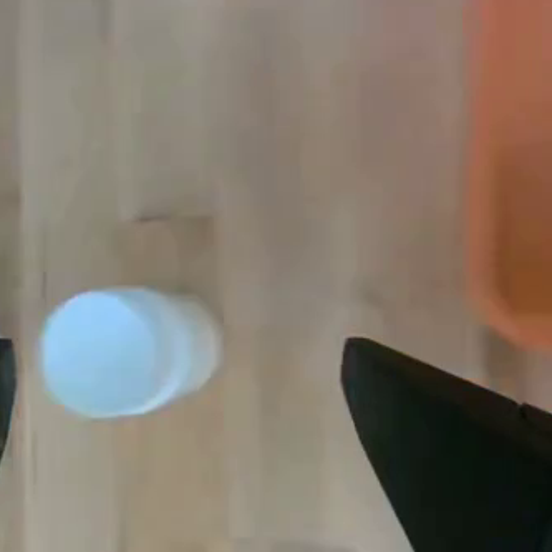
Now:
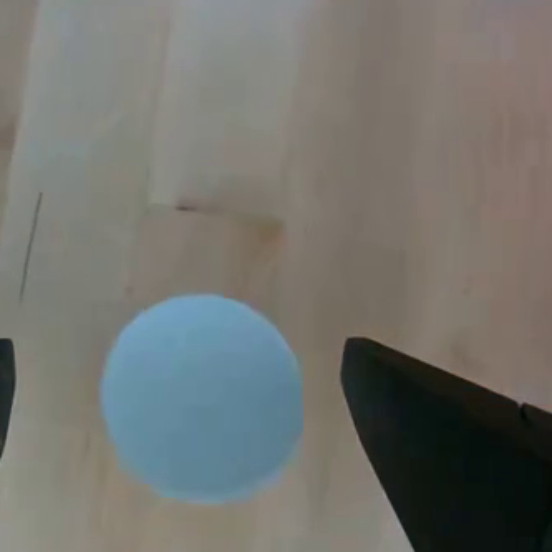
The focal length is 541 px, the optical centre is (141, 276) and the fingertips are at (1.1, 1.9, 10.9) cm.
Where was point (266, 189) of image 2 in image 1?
[199, 193]
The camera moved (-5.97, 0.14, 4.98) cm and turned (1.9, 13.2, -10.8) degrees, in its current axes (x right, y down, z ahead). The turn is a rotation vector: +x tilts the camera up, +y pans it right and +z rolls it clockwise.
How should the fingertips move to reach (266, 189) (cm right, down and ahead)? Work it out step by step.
Same point in image 1: (199, 193)
Lens distortion: small
Without the rotation = (199, 193) rotated by (-1.9, -13.2, 10.8) degrees = (87, 212)
Disparity in x = 87 - 266 = -179 px
Pixels from centre = 87 - 141 = -54 px
Depth = (focal length · move right - pixels from centre · move ahead) / disparity = (541 · (-5.97) - (-54) · 4.98) / (-179) = (-3229.77 - (-268.92)) / (-179) = -2960.85 / (-179) = 16.5 cm
Right of the camera = (x - centre x) · depth / focal length = (266 - 141) · 16.5 / 541 = 3.8 cm
Down from the camera = (y - centre y) · depth / focal length = (189 - 276) · 16.5 / 541 = -2.7 cm
From the fingertips = (right, down, depth) - fingertips = (3.8, -2.7, 16.5) - (1.1, 1.9, 10.9) = (2.7, -4.6, 5.6) cm
Would closing now pinch that exact spot? no
